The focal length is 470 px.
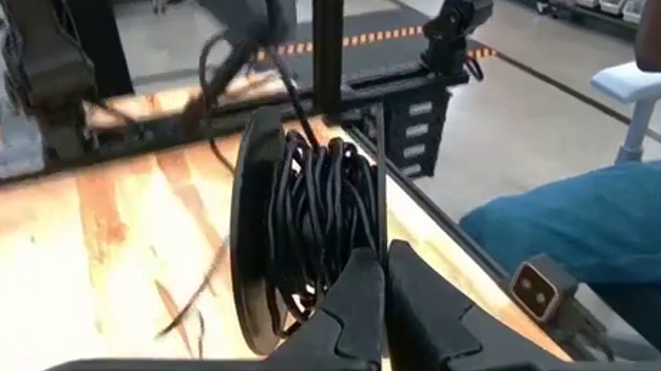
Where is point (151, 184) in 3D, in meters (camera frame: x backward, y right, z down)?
(-0.597, -0.228, -0.002)

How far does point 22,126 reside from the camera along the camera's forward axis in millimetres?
652

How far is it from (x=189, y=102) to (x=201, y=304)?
324 mm

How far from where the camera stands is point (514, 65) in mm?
2870

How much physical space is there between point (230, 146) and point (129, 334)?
1.035 ft

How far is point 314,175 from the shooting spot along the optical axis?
13.0cm

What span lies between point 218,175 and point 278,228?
50.6 cm

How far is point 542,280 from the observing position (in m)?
0.413

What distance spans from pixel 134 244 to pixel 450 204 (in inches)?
56.30

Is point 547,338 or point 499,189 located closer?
point 547,338

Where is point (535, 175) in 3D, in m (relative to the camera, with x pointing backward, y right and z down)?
(-1.937, 0.865, -0.042)

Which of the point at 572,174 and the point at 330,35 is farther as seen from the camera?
the point at 572,174

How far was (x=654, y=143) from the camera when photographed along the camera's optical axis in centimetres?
210.6

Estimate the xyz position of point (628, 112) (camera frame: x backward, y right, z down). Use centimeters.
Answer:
(-239.6, 157.0, -38.5)

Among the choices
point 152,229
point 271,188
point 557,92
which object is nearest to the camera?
point 271,188

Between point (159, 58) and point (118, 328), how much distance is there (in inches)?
107.26

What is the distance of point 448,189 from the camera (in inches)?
72.47

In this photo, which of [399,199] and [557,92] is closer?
[399,199]

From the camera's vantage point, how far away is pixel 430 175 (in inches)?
35.98

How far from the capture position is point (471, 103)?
245.2cm

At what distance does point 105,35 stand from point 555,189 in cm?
90.3

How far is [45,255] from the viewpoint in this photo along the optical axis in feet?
1.625

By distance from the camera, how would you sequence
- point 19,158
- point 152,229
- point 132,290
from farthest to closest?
point 19,158 > point 152,229 > point 132,290
